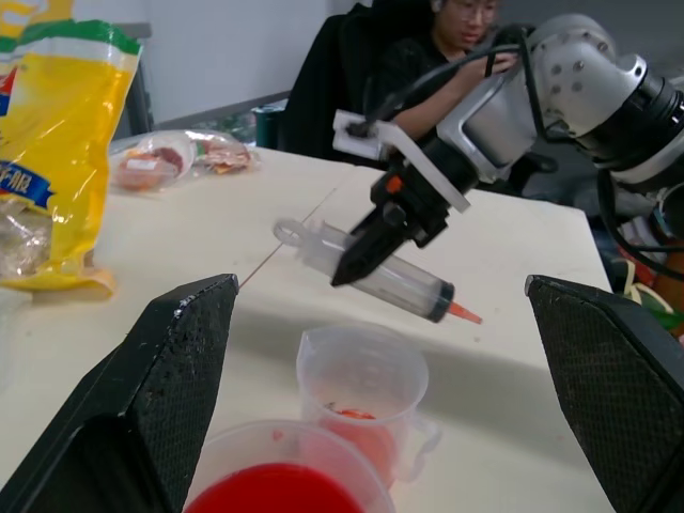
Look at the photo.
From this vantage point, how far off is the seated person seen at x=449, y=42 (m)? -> 1.046
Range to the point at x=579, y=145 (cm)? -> 28.4
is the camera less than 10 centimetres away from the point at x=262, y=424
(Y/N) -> N
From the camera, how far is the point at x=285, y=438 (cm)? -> 18.4
